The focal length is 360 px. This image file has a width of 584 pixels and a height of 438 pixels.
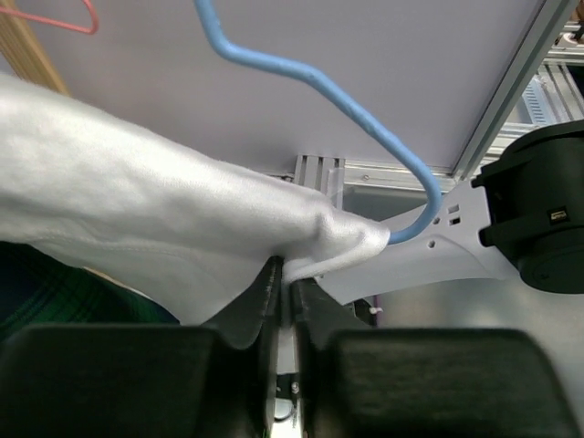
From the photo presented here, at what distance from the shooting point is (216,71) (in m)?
0.528

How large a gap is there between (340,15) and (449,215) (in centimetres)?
32.4

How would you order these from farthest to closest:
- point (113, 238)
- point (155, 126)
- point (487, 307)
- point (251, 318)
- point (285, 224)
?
point (155, 126) > point (487, 307) > point (113, 238) > point (285, 224) > point (251, 318)

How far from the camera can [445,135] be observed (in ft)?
1.897

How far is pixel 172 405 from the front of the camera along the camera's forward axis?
36mm

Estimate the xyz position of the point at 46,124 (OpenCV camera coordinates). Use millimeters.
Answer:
(-87, -34, 124)

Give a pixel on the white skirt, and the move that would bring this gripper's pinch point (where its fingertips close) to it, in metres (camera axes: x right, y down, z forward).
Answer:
(155, 214), offset (-0.053, -0.022, -0.008)

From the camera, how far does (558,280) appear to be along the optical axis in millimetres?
209

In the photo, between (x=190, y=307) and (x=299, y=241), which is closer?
(x=299, y=241)

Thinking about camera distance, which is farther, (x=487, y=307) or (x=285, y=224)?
(x=487, y=307)

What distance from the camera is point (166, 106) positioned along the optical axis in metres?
0.595

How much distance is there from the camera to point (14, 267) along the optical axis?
190 mm

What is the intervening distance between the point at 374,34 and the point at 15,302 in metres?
0.467

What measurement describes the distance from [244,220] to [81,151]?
64mm

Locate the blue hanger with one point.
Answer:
(319, 87)

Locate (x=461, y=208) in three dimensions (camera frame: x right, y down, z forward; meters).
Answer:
(0.115, -0.009, 0.243)

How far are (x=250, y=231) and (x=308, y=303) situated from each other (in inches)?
1.98

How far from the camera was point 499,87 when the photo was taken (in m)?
0.483

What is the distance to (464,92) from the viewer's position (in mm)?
508
